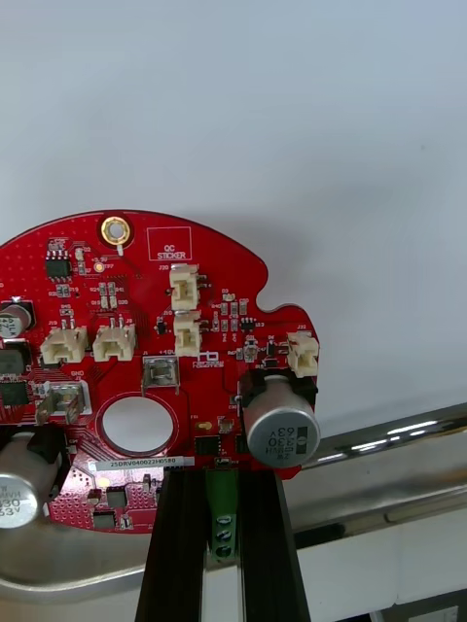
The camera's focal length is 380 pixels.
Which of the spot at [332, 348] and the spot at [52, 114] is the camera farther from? The spot at [332, 348].
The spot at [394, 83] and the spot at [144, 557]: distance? Roughly 0.186 m.
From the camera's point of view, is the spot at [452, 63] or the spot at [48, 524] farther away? The spot at [48, 524].
